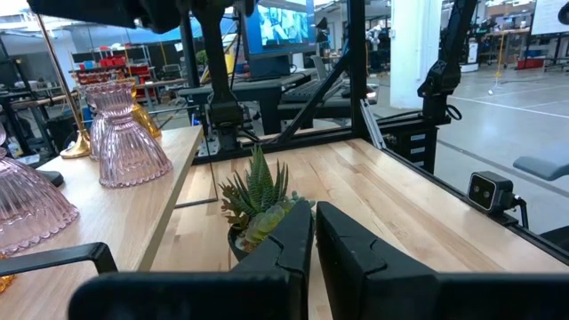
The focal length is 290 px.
Operator: What's the camera's distance to point (509, 147), in cm?
Robot: Maybe 230.0 cm.
Operator: Is it more than 100 cm from the camera to point (451, 164)? (yes/no)
Robot: Yes
Operator: How far away does point (69, 284) sit from the point where this was shot, in cm?
Robot: Roughly 14.9 cm from the viewpoint.
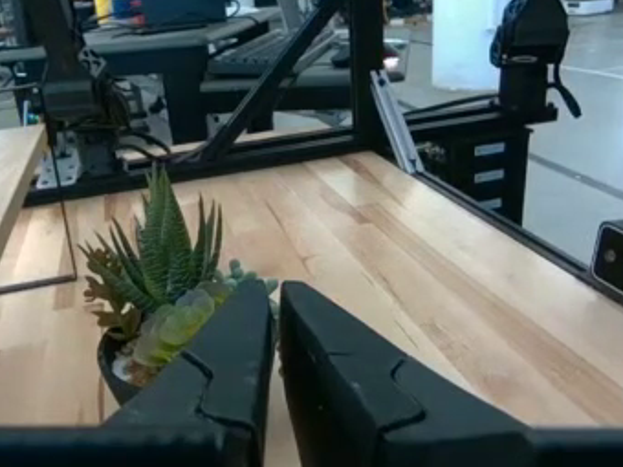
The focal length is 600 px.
Operator: What's the camera's distance to point (196, 191), in cm?
Robot: Maybe 70.9 cm.
Operator: Is it more than 20 cm from the camera to point (559, 411)? (yes/no)
Robot: Yes
Operator: How far away does point (308, 218) sit from the point where this was shot, in cm?
Robot: Roughly 63.0 cm from the viewpoint.
